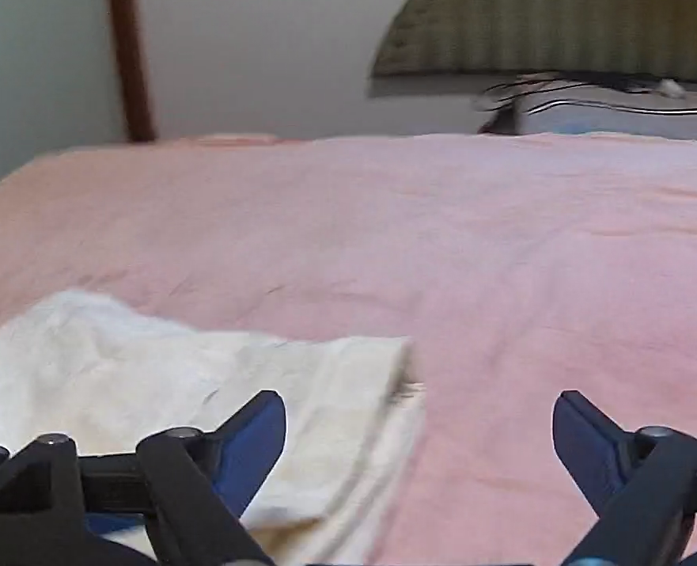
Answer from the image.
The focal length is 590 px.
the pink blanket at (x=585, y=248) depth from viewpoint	489 millimetres.
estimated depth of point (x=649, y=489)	72 millimetres.
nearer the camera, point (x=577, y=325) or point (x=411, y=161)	Point (x=577, y=325).
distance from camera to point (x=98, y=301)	402 millimetres.
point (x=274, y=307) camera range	469 millimetres.
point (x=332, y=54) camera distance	1579 millimetres.
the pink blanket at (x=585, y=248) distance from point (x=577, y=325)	122 millimetres.
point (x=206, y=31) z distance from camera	1651 millimetres.
